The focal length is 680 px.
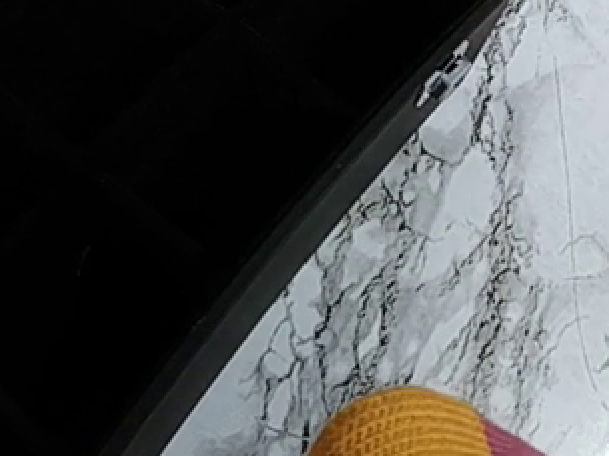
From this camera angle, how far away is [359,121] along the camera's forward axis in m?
0.25

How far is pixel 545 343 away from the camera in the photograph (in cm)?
29.2

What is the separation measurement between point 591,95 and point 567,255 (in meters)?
0.10

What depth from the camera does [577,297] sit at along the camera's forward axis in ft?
0.99

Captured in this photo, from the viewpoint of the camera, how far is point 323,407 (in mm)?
273

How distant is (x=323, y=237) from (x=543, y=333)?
11.1cm

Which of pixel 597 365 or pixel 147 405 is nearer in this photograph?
pixel 147 405

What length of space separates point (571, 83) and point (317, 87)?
0.17 meters

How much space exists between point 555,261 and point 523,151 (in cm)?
6.0

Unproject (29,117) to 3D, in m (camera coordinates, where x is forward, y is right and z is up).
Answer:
(0.264, -0.114, 0.047)

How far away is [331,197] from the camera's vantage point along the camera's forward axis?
0.24 m

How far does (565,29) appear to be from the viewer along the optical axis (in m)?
0.37

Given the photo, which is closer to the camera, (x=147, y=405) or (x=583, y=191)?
(x=147, y=405)

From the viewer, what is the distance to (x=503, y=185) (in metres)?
0.32

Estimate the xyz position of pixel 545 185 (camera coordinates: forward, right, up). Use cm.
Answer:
(32.4, 12.0, 2.3)

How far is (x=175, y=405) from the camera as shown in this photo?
22.0 cm

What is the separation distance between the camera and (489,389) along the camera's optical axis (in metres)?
0.28

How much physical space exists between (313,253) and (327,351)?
0.04 m

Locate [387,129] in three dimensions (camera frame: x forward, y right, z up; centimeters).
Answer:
(24.6, 3.0, 3.7)

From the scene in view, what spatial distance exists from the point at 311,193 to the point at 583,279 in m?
0.16

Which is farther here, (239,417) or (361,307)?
(361,307)

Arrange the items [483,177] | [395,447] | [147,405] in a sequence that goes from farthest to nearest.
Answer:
[483,177], [147,405], [395,447]

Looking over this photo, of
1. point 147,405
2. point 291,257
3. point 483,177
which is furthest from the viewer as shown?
point 483,177
